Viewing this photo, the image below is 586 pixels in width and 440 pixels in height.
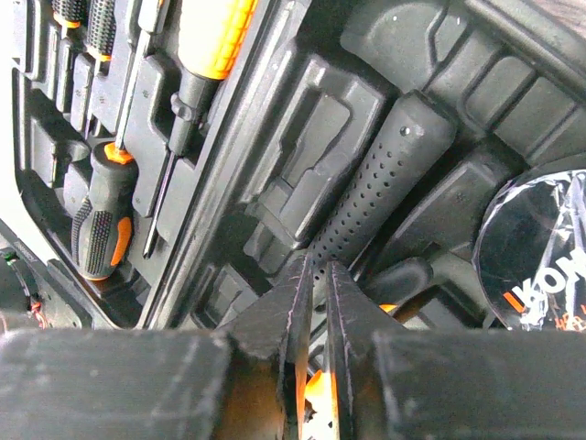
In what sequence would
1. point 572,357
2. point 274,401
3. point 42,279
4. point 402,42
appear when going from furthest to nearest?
point 42,279 → point 402,42 → point 274,401 → point 572,357

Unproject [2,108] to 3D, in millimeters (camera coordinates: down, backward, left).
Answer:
(-88, -331, 228)

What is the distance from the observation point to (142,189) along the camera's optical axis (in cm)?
20.4

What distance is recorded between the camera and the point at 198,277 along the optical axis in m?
0.194

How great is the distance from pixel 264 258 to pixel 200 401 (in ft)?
0.522

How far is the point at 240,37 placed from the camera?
0.137 meters

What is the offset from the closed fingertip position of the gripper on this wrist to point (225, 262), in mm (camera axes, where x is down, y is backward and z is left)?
(3, -45, 42)

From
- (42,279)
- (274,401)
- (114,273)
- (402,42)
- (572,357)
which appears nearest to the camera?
(572,357)

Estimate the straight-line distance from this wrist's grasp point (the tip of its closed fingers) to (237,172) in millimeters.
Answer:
47

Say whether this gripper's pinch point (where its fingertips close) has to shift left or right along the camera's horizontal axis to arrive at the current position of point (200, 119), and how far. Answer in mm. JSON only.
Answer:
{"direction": "left", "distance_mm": 47}

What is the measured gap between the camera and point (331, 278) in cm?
12.1

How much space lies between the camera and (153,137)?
0.611ft

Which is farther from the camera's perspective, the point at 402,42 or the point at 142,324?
the point at 142,324

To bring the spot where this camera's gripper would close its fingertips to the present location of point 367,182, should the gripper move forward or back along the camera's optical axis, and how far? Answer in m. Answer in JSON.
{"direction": "back", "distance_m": 0.023}

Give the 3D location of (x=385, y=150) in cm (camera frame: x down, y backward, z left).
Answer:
(-2.1, -11.9, -2.9)

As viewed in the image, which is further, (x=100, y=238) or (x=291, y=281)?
(x=100, y=238)

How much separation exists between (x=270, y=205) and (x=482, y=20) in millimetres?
98

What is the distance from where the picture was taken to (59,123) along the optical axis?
0.257 meters

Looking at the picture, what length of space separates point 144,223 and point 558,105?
0.205 meters

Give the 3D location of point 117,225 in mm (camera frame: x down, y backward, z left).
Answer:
(3, -233, 99)

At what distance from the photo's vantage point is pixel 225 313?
7.81 inches

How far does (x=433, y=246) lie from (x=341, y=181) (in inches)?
1.48

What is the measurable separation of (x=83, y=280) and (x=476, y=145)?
254mm

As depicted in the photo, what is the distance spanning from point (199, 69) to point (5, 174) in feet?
1.030

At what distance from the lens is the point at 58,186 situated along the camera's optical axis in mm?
273

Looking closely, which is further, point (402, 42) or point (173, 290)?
point (173, 290)

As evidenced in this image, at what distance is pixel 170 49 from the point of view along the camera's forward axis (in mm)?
168
